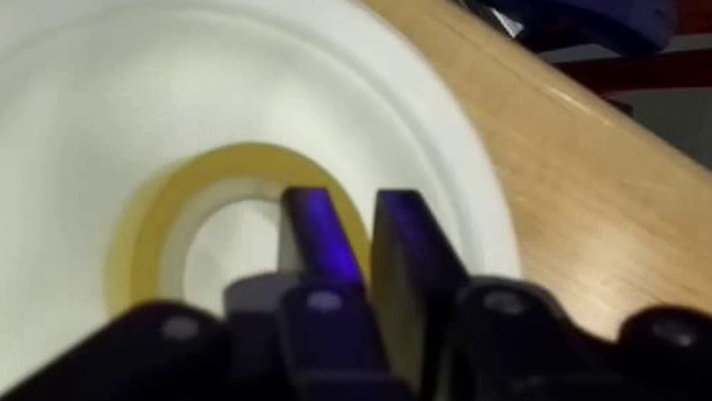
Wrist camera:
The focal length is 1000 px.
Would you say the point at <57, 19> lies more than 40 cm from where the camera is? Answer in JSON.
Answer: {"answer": false}
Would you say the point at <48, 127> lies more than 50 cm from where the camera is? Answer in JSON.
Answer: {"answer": false}
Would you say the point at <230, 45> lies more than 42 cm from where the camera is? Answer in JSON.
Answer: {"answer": false}
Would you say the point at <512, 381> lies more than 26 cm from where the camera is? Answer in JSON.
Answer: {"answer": false}
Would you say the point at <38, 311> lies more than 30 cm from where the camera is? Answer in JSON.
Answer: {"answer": false}
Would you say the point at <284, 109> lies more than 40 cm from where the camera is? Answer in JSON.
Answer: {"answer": false}
